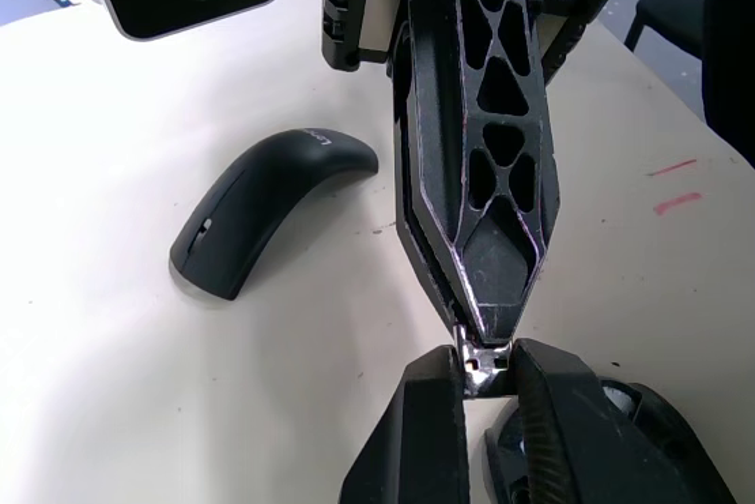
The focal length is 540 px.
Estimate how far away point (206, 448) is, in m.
0.198
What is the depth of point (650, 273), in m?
0.202
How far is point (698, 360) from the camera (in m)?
0.178
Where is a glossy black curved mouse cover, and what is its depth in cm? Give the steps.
Pixel: (231, 225)
Opposite edges: (183, 275), (342, 134)
Size in the image = sqrt((342 - 183)^2 + (275 - 134)^2) = 213 px
Physical size ≈ 10.1 cm
Distance from the camera = focal length * physical size / size in the image = 540 * 10.1 / 213 = 25.6 cm
